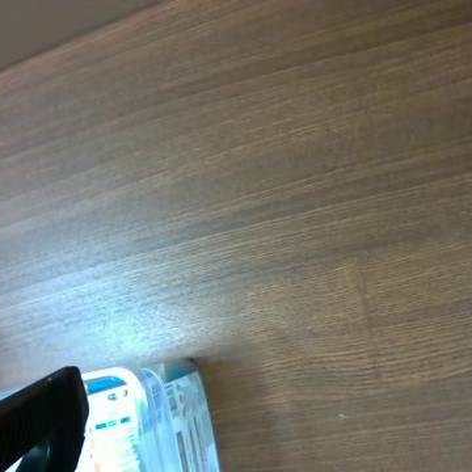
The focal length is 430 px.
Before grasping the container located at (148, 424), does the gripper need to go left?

Yes

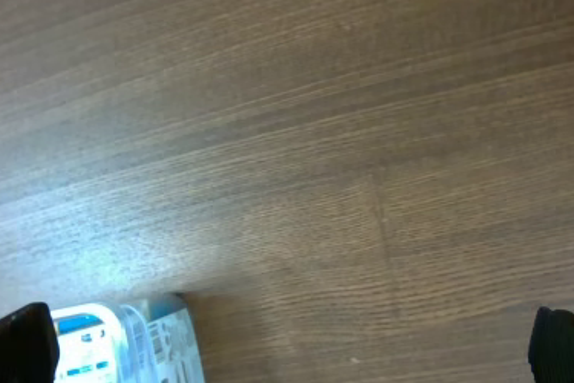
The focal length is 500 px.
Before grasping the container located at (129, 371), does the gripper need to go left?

Yes

